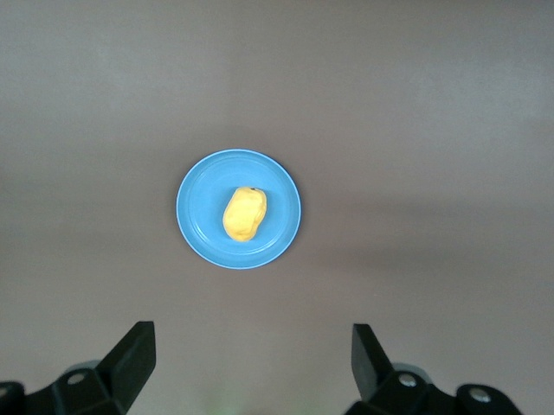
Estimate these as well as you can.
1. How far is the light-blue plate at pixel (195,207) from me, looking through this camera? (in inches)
21.6
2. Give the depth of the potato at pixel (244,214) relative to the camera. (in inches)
20.1
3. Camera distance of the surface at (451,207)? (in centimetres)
55.5
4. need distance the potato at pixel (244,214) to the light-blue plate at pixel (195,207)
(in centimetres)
9.4
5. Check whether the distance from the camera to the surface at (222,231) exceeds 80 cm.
No.
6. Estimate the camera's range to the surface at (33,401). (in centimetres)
10.2
